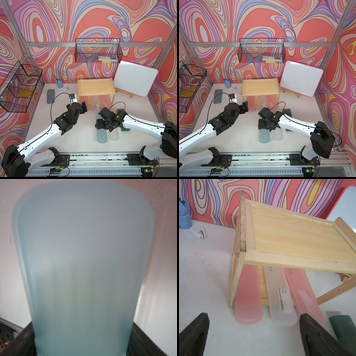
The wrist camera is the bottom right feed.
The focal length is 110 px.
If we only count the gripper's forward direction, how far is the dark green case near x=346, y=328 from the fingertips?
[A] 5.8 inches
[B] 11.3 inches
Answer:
A
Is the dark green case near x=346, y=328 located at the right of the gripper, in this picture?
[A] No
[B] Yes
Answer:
B
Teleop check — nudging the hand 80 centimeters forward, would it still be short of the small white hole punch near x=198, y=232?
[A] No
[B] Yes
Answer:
A
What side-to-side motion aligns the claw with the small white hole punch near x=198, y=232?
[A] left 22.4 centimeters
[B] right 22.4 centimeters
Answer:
A
